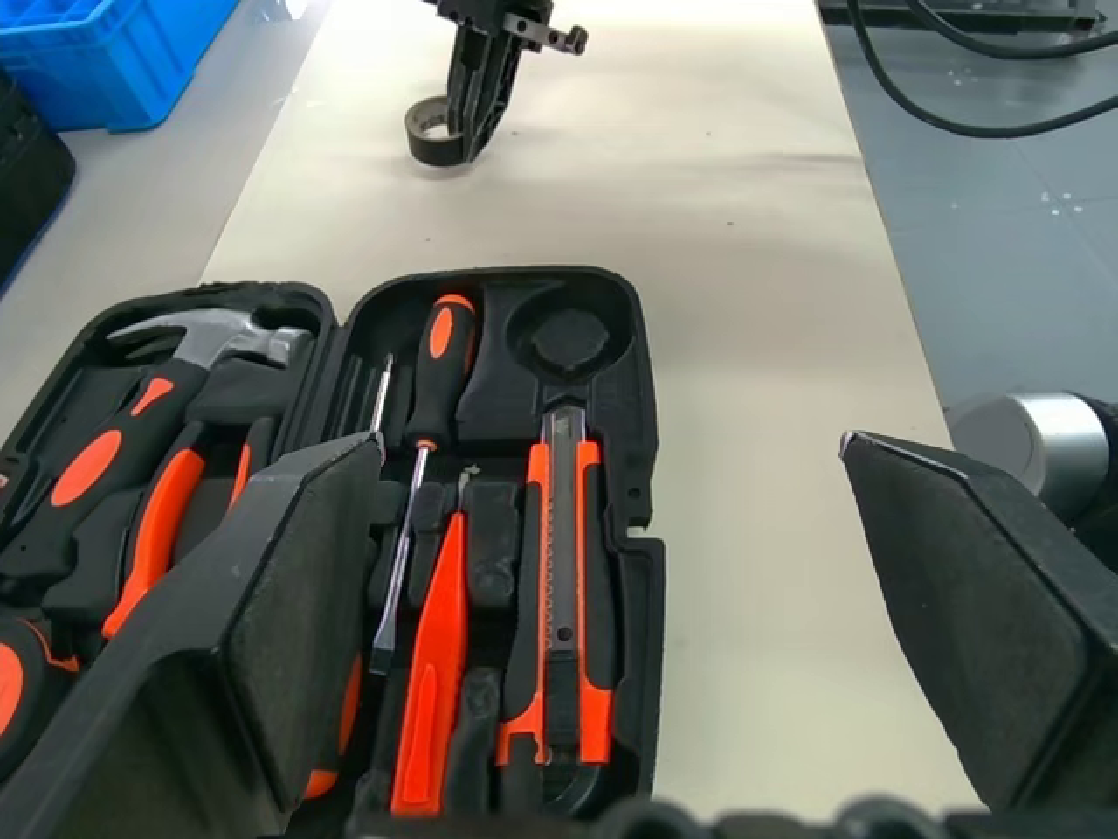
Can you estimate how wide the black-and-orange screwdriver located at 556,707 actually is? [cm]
I'd say 3.4 cm.
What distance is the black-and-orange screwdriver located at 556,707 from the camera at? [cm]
Around 22.3 cm.
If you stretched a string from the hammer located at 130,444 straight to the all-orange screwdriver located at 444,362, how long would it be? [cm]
I'd say 14.1 cm.
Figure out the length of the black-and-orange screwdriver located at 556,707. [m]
Best guess, 0.135 m.
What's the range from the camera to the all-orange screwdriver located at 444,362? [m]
The all-orange screwdriver located at 444,362 sits about 0.305 m away.
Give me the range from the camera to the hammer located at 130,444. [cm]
I'd say 29.8 cm.
